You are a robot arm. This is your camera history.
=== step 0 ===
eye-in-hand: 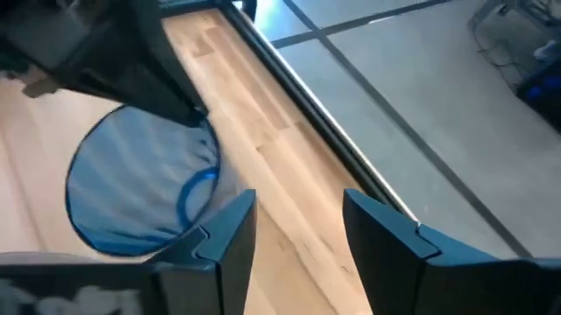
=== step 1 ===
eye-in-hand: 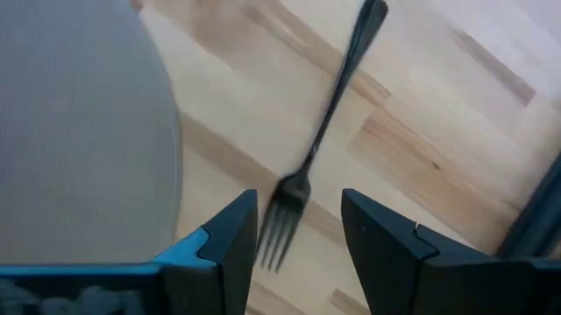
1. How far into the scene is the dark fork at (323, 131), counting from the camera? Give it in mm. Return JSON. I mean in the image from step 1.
{"value_mm": 223}
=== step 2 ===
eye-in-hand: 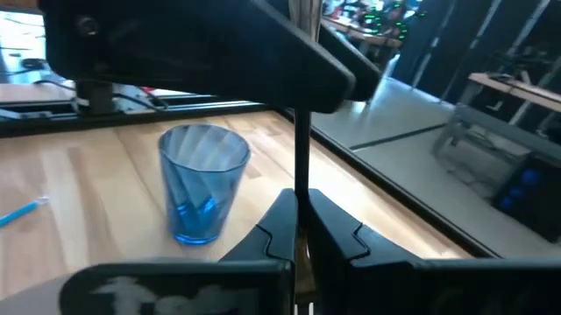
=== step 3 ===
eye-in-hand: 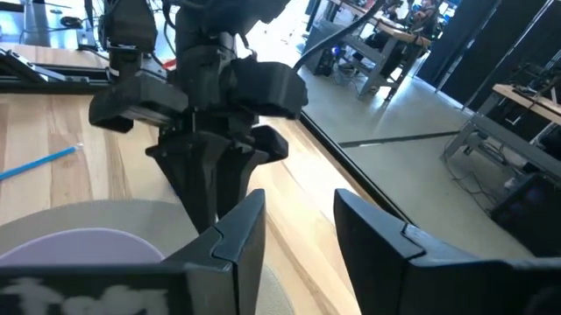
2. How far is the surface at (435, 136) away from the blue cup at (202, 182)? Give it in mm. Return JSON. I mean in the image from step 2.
{"value_mm": 3566}
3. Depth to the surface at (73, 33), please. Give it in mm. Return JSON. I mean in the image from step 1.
{"value_mm": 195}
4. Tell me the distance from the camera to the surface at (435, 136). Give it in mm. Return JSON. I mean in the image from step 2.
{"value_mm": 3283}
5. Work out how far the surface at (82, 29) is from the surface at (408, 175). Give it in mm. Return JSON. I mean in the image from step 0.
{"value_mm": 1703}
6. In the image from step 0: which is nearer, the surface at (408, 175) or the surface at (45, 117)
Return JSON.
{"value": "surface at (45, 117)"}
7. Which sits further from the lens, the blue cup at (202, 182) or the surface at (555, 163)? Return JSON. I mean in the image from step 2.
{"value": "surface at (555, 163)"}
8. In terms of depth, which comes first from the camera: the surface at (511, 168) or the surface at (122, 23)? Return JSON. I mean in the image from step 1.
{"value": "surface at (122, 23)"}
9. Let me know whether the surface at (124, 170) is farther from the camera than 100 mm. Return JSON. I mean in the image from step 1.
{"value": true}
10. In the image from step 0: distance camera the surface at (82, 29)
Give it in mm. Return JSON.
{"value_mm": 98}
